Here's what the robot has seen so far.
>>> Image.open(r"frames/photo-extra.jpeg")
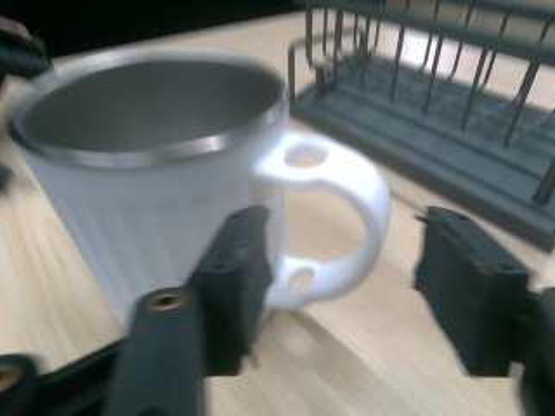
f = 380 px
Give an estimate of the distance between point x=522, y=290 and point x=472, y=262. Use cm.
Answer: 1.0 cm
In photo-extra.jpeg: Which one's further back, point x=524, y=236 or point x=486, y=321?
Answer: point x=524, y=236
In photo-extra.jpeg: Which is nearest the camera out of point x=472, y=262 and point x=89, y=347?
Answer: point x=472, y=262
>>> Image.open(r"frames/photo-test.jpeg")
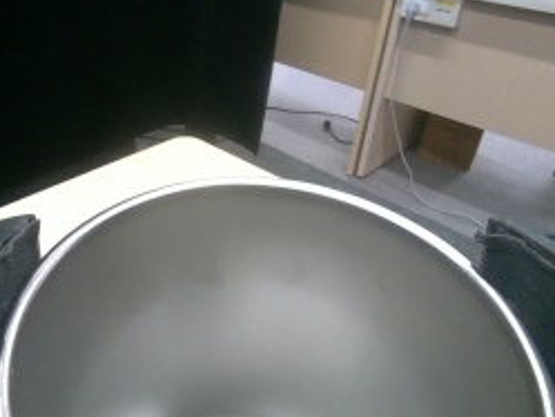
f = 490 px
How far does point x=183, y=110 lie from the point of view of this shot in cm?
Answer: 139.9 cm
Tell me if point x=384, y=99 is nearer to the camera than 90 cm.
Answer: no
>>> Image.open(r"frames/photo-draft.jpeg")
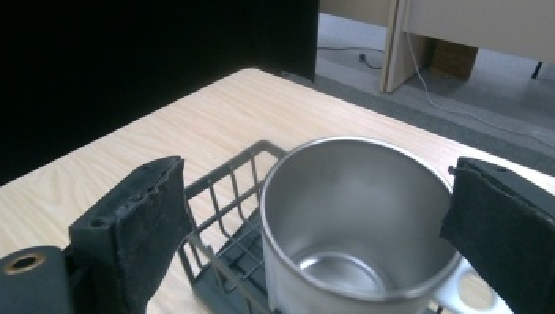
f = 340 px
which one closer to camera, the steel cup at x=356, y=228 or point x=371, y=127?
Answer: the steel cup at x=356, y=228
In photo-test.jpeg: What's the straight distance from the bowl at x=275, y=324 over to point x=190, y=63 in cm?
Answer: 132.8 cm
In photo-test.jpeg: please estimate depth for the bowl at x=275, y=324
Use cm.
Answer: 11.0 cm
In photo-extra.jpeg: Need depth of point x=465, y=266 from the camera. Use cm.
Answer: 7.4 cm
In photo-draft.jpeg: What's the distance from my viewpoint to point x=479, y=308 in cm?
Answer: 25.4 cm
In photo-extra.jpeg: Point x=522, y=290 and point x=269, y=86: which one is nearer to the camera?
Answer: point x=522, y=290
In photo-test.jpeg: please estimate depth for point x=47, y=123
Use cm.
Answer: 105.8 cm
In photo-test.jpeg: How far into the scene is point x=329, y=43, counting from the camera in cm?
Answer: 174.6 cm
